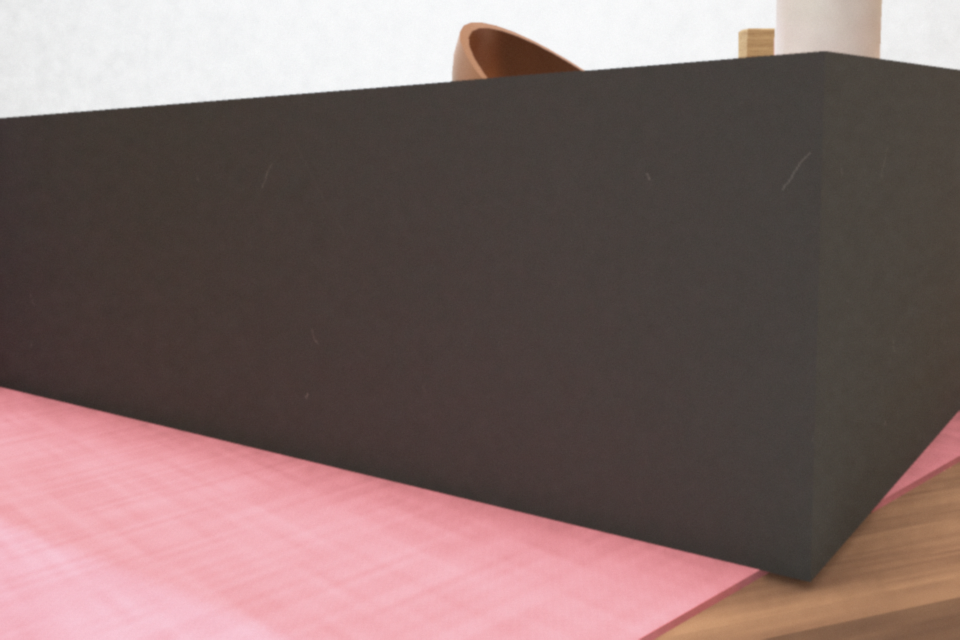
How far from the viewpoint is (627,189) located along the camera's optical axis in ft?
0.489

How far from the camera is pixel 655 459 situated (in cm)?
15.4

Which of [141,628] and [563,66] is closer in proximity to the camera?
[141,628]

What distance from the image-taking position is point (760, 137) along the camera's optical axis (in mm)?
135

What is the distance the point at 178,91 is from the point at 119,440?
161.81 inches

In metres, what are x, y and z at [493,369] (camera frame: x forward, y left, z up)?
(0.171, -0.002, -0.009)

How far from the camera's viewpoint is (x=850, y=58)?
0.137m

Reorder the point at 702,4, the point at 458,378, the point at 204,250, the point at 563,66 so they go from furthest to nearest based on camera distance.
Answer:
the point at 702,4
the point at 563,66
the point at 204,250
the point at 458,378

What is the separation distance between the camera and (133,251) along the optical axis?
0.229 m

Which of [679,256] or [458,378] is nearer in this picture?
[679,256]

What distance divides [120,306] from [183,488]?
0.065 m

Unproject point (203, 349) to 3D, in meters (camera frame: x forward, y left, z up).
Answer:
(0.219, 0.062, -0.007)

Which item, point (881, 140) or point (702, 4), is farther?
point (702, 4)

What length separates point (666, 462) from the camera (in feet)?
0.502

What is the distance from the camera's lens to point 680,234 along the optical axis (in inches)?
5.71

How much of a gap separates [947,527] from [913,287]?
1.71 inches

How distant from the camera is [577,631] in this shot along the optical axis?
13.1 centimetres

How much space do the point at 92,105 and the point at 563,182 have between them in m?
4.413

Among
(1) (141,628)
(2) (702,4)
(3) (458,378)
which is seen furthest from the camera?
(2) (702,4)

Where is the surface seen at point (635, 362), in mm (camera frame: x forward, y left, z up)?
(153, -24, -7)

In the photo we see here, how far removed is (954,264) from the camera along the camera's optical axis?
20.5 centimetres

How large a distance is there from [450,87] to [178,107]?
0.075 metres
